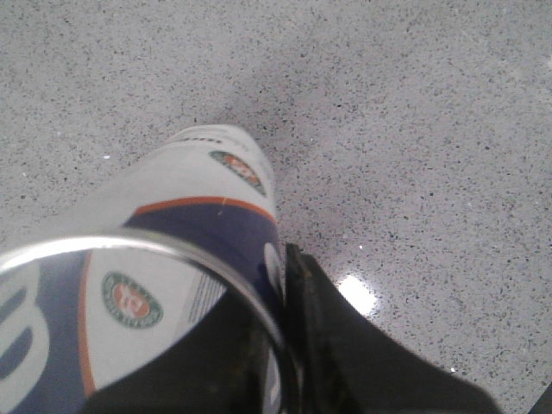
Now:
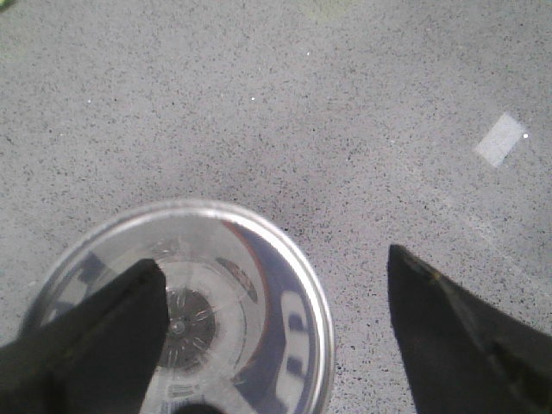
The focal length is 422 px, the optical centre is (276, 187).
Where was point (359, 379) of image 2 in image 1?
[412, 246]
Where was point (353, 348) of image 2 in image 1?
[407, 217]
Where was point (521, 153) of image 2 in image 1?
out of view
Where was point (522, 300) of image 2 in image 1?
out of view
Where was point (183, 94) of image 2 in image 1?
out of view
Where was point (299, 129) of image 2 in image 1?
[353, 0]
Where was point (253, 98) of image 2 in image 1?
out of view
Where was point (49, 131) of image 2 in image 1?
[103, 12]
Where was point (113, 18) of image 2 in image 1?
out of view
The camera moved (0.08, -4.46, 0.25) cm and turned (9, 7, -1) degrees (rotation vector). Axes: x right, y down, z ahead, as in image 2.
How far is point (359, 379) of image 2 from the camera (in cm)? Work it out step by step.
Match in image 1: (412, 246)
Lens distortion: small
With the camera's turn undone = (412, 246) rotated by (-9, -7, 1) degrees = (359, 315)
Shift in y = 315 - 379 = -64 px
Pixels from centre = 315 - 187 = 128 px
Depth = (focal length * move down - pixels from centre * move ahead) / shift = (422 * (-4.46) - 128 * 0.25) / (-64) = (-1882.12 - 32) / (-64) = -1914.12 / (-64) = 29.9 cm
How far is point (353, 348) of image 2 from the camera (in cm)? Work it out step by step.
Match in image 1: (407, 217)
Lens distortion: small
With the camera's turn undone = (407, 217) rotated by (-9, -7, 1) degrees = (353, 285)
Shift in y = 285 - 348 = -63 px
Pixels from centre = 285 - 187 = 98 px
Depth = (focal length * move down - pixels from centre * move ahead) / shift = (422 * (-4.46) - 98 * 0.25) / (-63) = (-1882.12 - 24.5) / (-63) = -1906.62 / (-63) = 30.3 cm
